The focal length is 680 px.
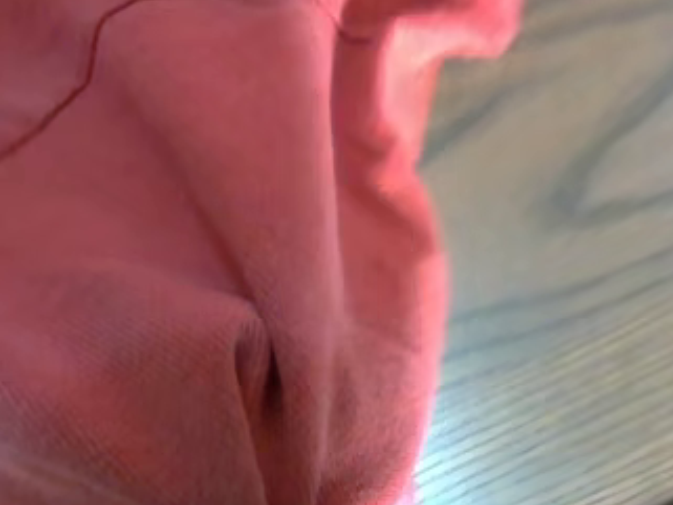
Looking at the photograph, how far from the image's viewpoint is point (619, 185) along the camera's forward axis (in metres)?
0.251

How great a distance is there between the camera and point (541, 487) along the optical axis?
28.1 cm

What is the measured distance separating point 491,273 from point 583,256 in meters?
0.037

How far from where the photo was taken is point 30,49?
17.5 cm

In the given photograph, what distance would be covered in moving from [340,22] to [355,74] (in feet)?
0.049

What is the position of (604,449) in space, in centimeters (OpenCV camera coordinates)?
(11.1, 8.2, 28.6)

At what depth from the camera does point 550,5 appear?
0.736ft

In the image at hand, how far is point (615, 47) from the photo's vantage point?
0.774ft

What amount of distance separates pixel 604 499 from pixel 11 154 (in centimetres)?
26.8

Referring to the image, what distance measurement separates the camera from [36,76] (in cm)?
17.6

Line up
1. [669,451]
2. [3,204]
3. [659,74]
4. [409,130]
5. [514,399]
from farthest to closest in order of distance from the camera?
[669,451], [514,399], [659,74], [409,130], [3,204]

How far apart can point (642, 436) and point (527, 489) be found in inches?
2.16

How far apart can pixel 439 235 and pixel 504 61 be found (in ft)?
0.192

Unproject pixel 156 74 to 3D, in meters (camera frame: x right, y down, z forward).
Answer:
(-0.046, -0.045, 0.172)

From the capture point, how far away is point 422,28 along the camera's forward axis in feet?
0.674

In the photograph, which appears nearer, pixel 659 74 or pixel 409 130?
pixel 409 130

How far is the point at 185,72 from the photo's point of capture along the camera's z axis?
171 mm

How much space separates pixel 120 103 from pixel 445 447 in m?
0.172

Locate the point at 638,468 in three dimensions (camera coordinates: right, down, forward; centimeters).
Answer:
(12.8, 9.2, 29.5)

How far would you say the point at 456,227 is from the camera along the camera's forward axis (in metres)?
0.236

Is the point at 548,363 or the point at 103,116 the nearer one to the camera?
the point at 103,116

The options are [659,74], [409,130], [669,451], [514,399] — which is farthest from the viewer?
[669,451]

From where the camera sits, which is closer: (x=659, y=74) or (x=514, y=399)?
(x=659, y=74)
